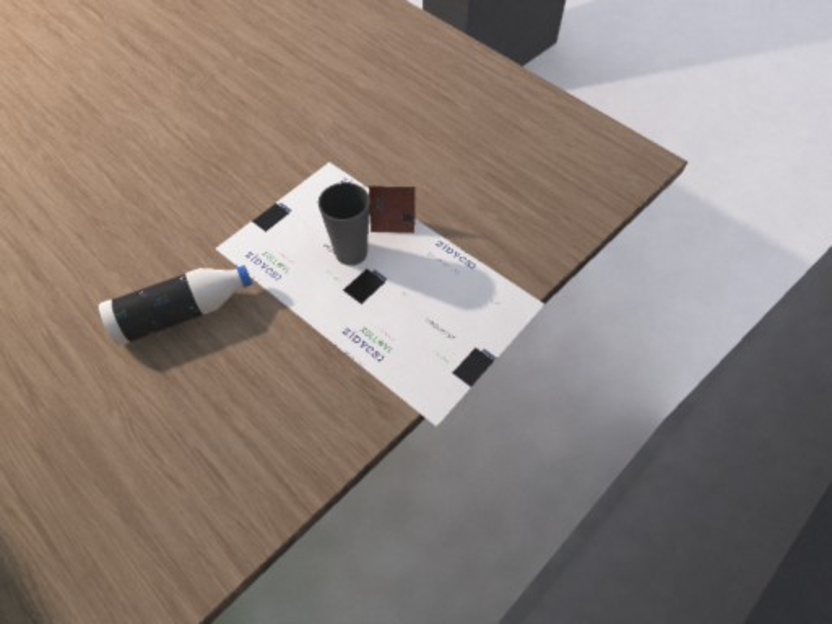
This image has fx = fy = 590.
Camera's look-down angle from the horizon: 58°
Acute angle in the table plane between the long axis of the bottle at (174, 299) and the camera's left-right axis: 26°
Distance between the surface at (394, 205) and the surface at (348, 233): 11.3 cm
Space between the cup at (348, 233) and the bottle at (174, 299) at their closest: 12.2 cm
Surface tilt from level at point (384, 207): 70°
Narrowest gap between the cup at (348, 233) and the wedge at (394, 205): 2.4 cm
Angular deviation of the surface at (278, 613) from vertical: 90°
